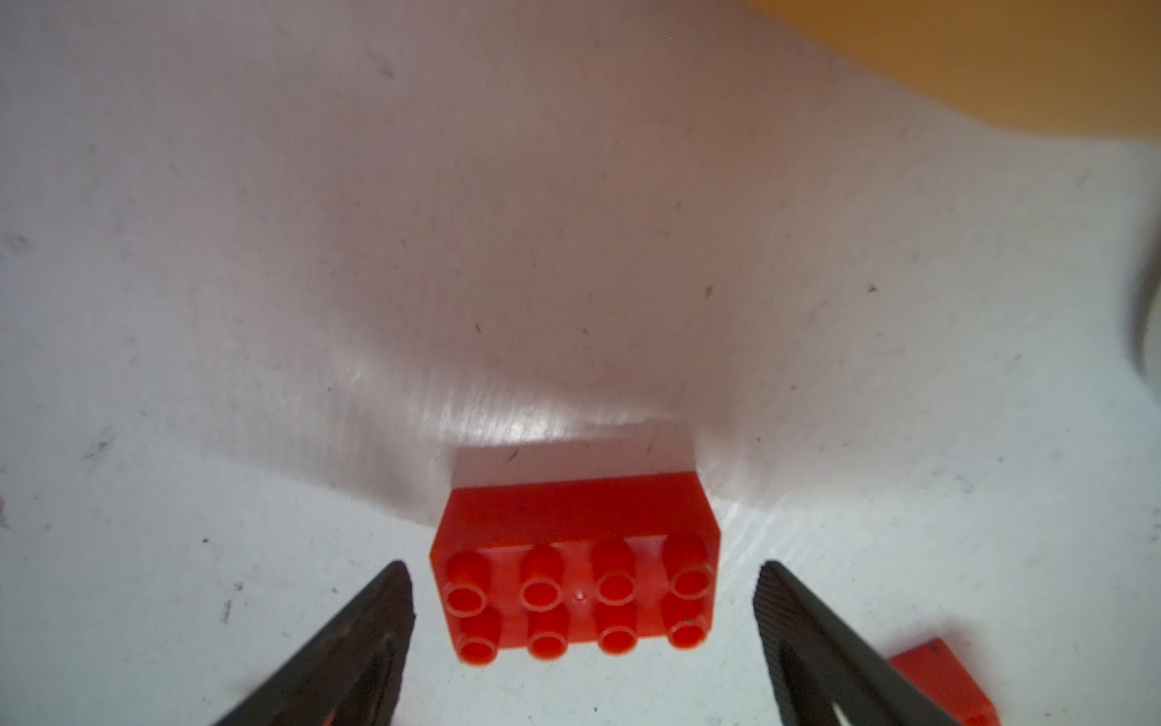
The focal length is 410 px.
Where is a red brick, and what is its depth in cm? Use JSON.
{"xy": [566, 515], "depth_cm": 9.6}
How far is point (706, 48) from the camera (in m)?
0.071
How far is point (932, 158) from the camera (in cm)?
7.9
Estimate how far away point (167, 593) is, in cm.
11.3
